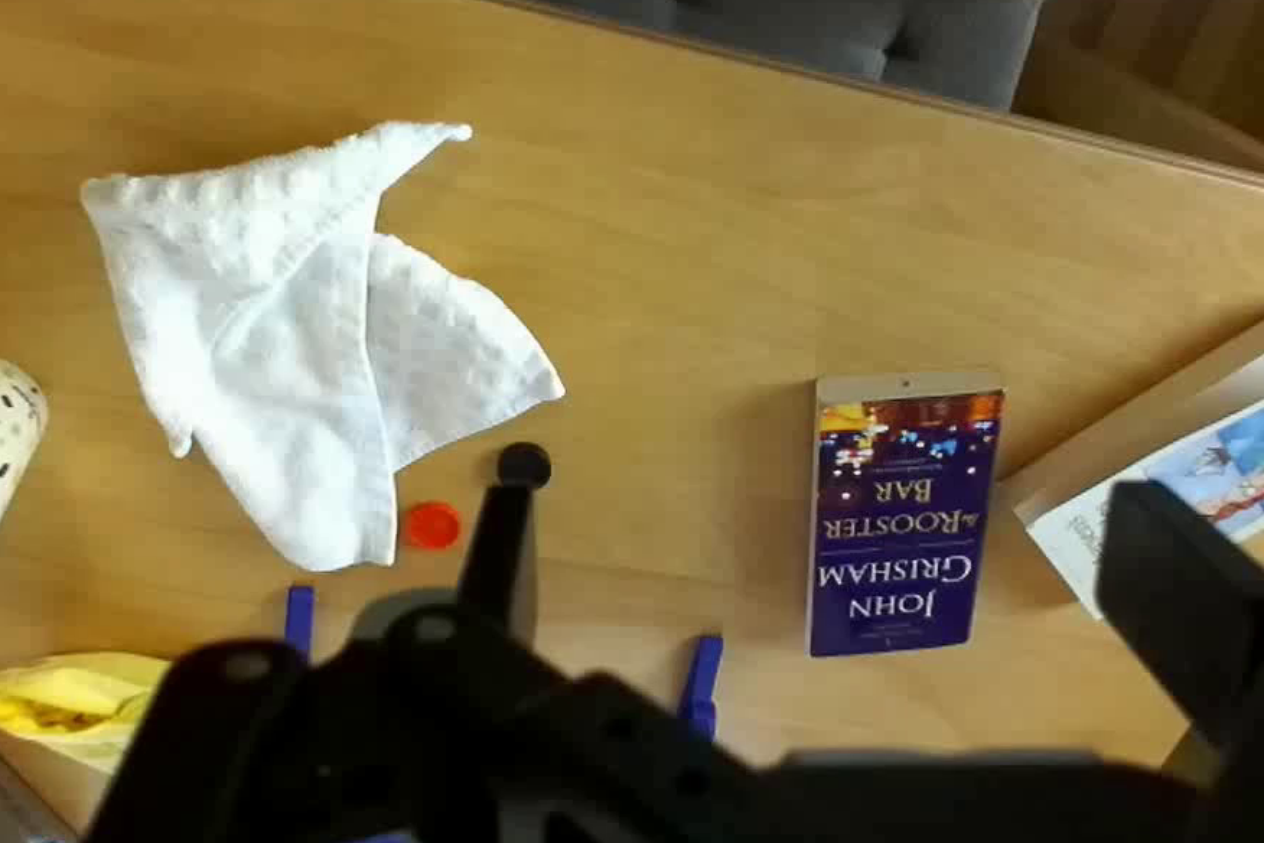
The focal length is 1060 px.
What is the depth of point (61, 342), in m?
0.564
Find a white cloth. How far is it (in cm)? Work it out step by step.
Location: (326, 357)
Edges: (148, 404), (483, 287)
Span in the image = sqrt((483 - 148)^2 + (404 - 287)^2) = 355 px
True span ≈ 18.2 cm
Distance = focal length * true span / span in the image = 1060 * 18.2 / 355 = 54.3 cm
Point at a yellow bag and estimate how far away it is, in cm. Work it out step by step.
Location: (71, 699)
Edges: (49, 747), (86, 653)
Span in the image = sqrt((86 - 49)^2 + (747 - 653)^2) = 101 px
True span ≈ 5.8 cm
Distance = focal length * true span / span in the image = 1060 * 5.8 / 101 = 60.9 cm
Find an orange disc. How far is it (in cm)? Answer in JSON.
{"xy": [429, 518], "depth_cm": 63.2}
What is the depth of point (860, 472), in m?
0.604
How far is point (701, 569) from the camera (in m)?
0.671
